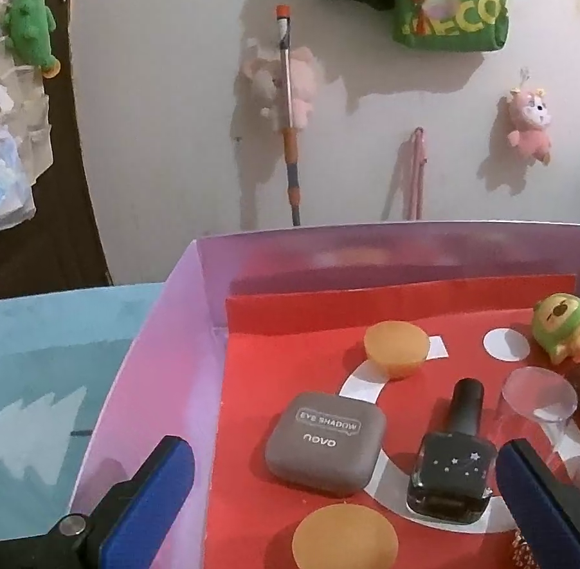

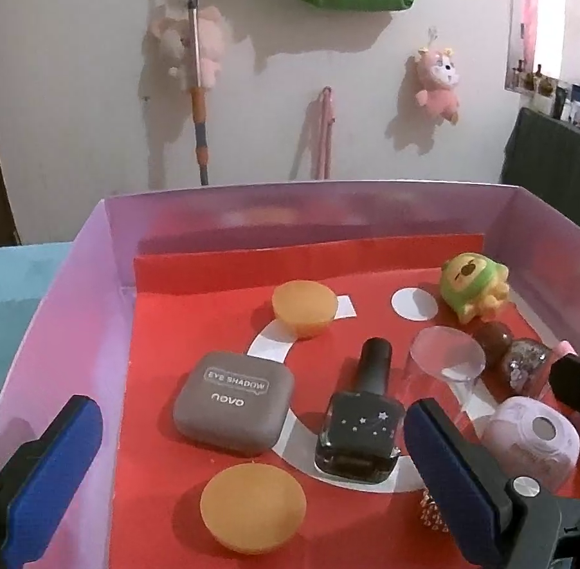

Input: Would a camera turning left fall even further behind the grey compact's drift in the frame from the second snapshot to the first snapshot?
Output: yes
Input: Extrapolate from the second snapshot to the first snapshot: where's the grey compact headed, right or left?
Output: right
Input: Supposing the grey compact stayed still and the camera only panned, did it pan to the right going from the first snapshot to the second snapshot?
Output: yes
